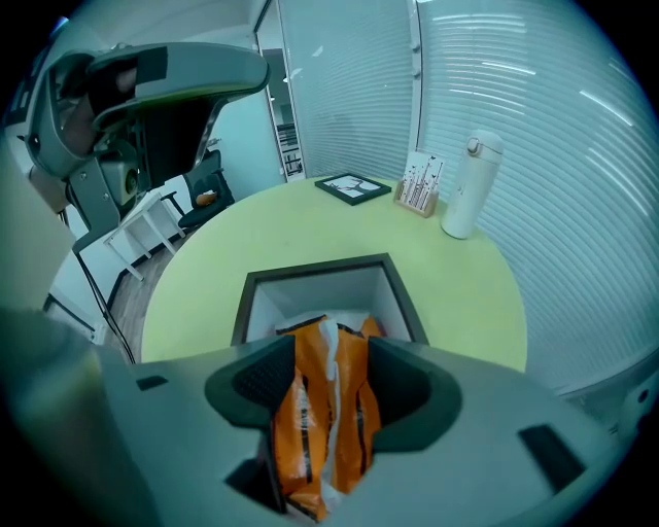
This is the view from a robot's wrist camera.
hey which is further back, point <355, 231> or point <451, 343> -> point <355, 231>
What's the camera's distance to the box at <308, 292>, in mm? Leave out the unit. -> 153
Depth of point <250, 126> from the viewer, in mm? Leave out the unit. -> 1302
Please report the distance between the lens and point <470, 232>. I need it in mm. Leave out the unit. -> 264
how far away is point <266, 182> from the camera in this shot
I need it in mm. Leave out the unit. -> 1884
